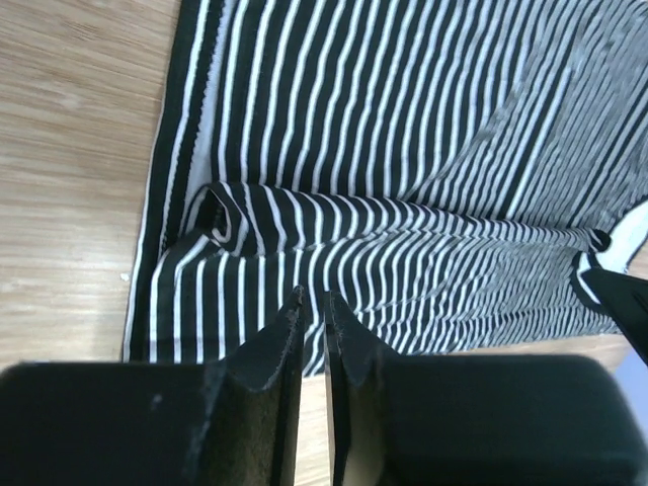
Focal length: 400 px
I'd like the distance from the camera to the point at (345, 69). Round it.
Approximately 18cm.
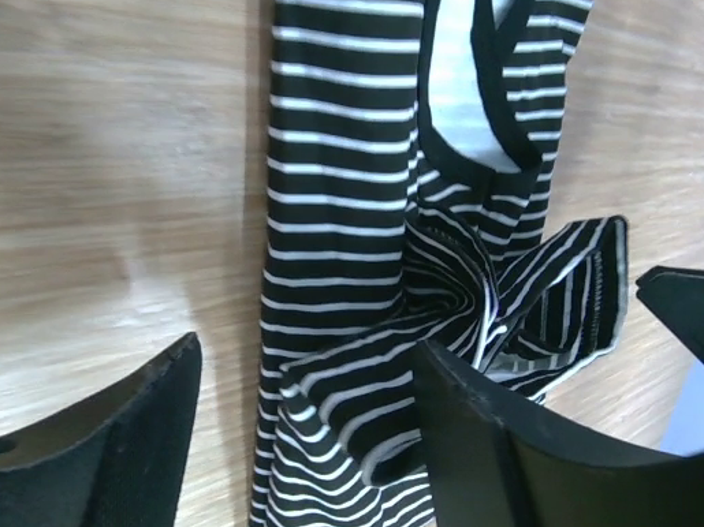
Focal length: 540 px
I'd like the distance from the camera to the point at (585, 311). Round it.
Approximately 20cm.
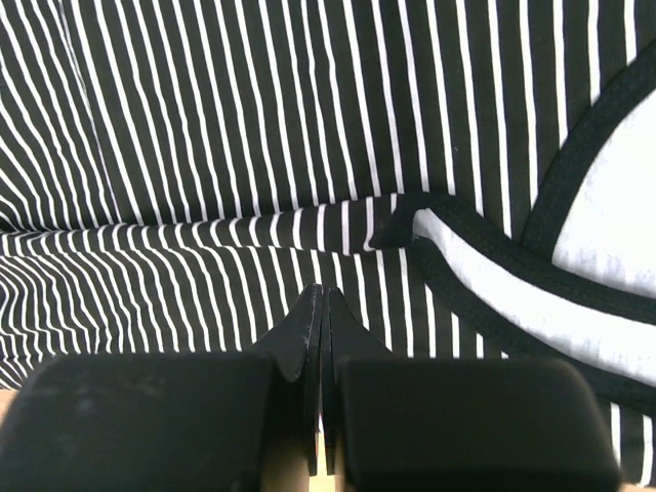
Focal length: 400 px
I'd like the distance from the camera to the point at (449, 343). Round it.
Approximately 17cm.
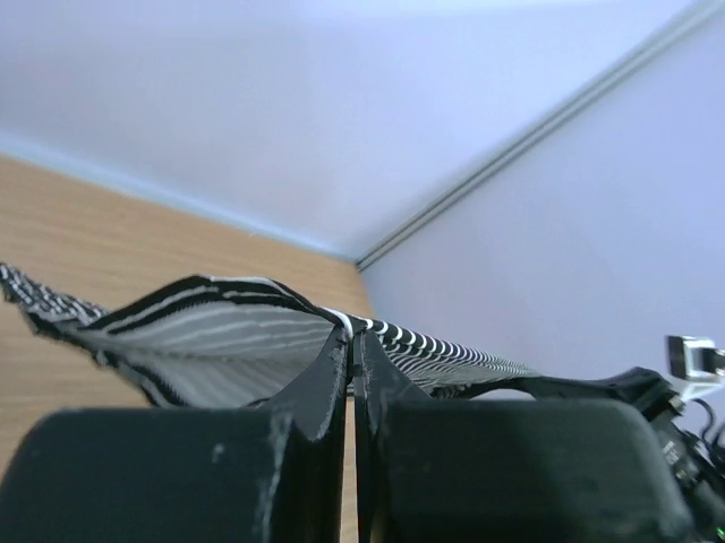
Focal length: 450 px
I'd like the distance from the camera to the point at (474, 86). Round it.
Approximately 81cm.
